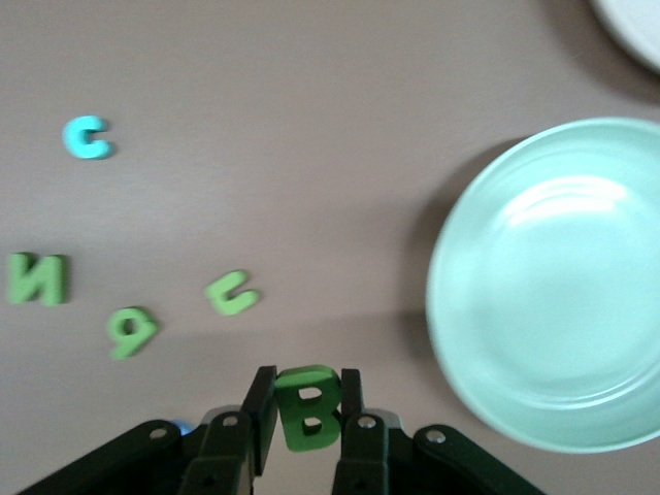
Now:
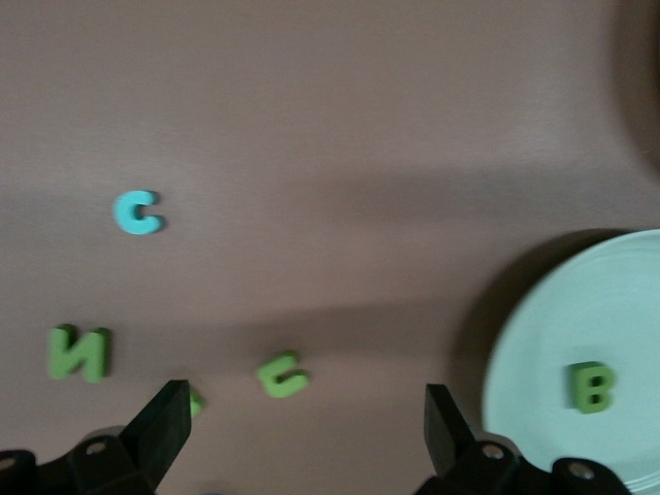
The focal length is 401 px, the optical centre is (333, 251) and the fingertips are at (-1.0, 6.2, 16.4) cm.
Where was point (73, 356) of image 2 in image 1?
[32, 280]
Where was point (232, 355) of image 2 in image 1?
[183, 275]
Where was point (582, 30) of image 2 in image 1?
out of view
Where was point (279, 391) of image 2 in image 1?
[230, 308]
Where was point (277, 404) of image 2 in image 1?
[228, 322]
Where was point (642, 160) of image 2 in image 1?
[573, 64]
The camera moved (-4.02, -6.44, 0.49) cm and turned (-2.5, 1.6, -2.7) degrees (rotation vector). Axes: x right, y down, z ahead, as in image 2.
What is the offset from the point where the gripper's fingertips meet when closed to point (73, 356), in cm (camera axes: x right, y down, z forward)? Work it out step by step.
Match in image 1: (32, 280)
Lens distortion: small
With the camera's turn undone = (32, 280) rotated by (2.5, -1.6, 2.7) degrees = (14, 248)
Shift in y = 248 - 356 = -108 px
Pixels from centre = 248 - 251 = -3 px
Depth = (focal length × move down - pixels from centre × move ahead) / shift = (401 × (-6.44) - (-3) × 0.49) / (-108) = (-2582.44 - (-1.47)) / (-108) = -2580.97 / (-108) = 23.9 cm
Right of the camera ≈ -15.7 cm
Down from the camera ≈ 6.3 cm
From the fingertips = (right, down, depth) - fingertips = (-15.7, 6.3, 23.9) - (-1.0, 6.2, 16.4) = (-14.7, 0.1, 7.5) cm
Between the fingers? no
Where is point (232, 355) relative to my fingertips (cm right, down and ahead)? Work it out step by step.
Match in image 1: (183, 275)
Lens distortion: small
With the camera's turn undone = (183, 275) rotated by (2.5, -1.6, 2.7) degrees = (170, 250)
Shift in y = 250 - 355 = -105 px
Pixels from centre = 250 - 251 = -1 px
Depth = (focal length × move down - pixels from centre × move ahead) / shift = (401 × (-6.44) - (-1) × 0.49) / (-105) = (-2582.44 - (-0.49)) / (-105) = -2581.95 / (-105) = 24.6 cm
Right of the camera = (x - centre x) × depth / focal length = (232 - 333) × 24.6 / 401 = -6.2 cm
Down from the camera = (y - centre y) × depth / focal length = (355 - 251) × 24.6 / 401 = 6.4 cm
From the fingertips = (right, down, depth) - fingertips = (-6.2, 6.4, 24.6) - (-1.0, 6.2, 16.4) = (-5.2, 0.2, 8.2) cm
Between the fingers? no
